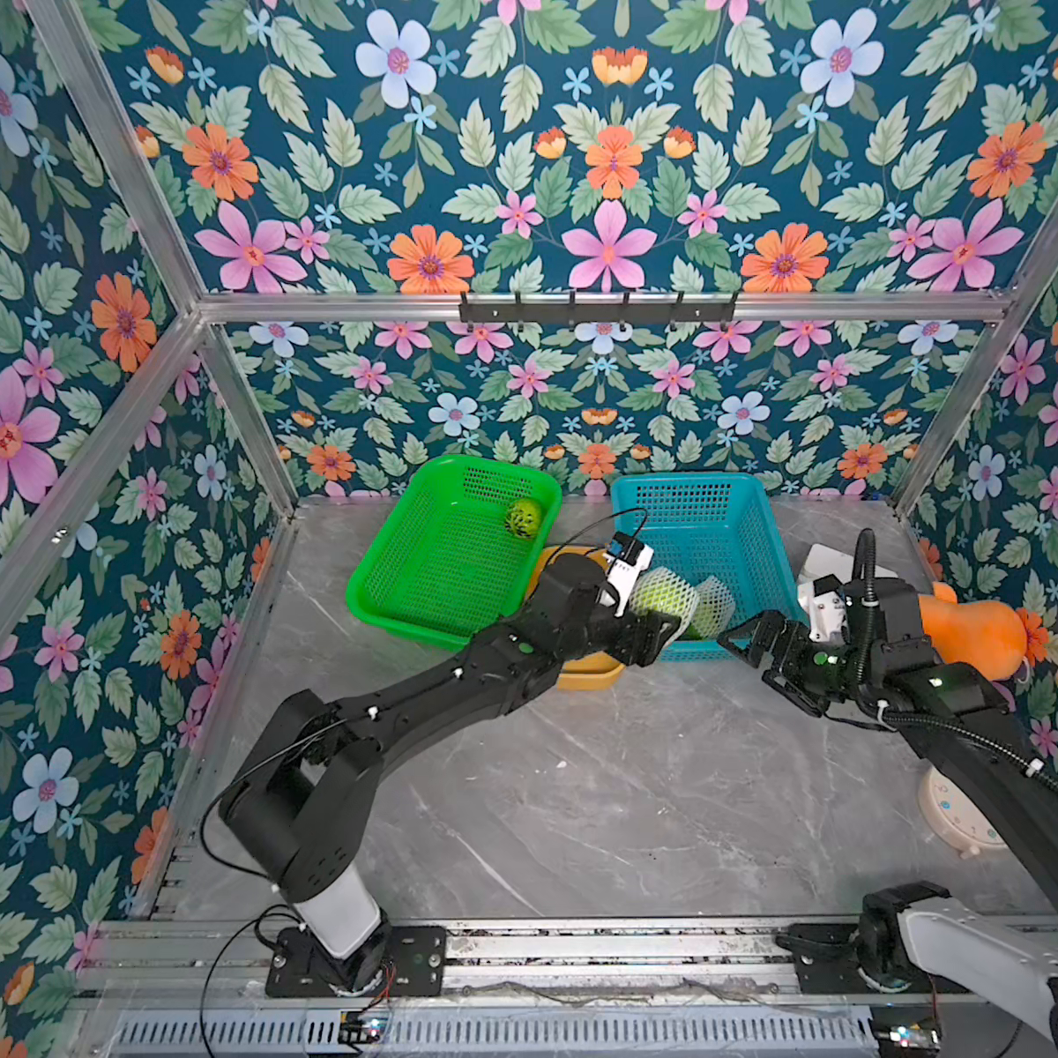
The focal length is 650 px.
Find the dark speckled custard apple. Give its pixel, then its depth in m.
(522, 519), 1.111 m
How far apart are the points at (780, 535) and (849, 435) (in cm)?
21.7
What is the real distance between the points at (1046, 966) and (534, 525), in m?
0.824
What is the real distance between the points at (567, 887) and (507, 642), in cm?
37.0
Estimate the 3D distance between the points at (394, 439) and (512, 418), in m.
0.218
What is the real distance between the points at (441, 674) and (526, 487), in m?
0.635
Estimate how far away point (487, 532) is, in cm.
116.9
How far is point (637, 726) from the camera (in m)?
0.946
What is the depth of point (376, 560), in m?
1.030
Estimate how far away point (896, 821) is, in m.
0.860
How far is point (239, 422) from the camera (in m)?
1.088
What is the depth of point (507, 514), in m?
1.129
